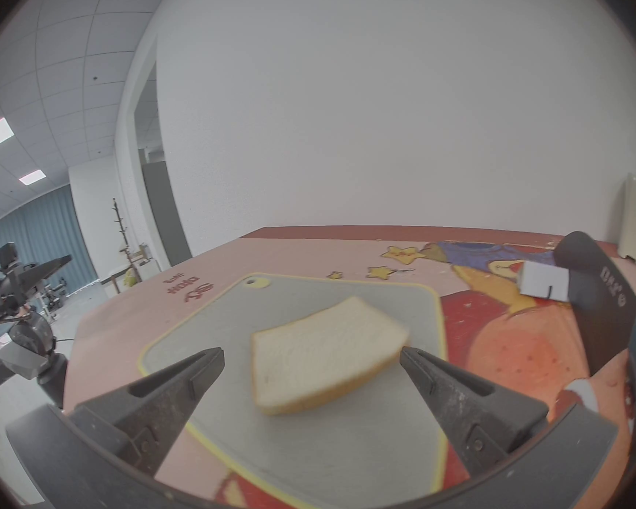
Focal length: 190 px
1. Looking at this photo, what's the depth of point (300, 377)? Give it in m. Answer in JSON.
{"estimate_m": 0.102}
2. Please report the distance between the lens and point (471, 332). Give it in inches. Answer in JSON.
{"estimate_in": 4.7}
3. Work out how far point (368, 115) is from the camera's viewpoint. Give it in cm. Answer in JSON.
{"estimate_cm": 34.9}
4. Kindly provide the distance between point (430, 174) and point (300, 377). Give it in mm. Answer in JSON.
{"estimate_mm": 407}
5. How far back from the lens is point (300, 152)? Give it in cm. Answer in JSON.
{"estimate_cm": 47.0}
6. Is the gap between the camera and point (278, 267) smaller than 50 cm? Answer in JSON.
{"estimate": true}
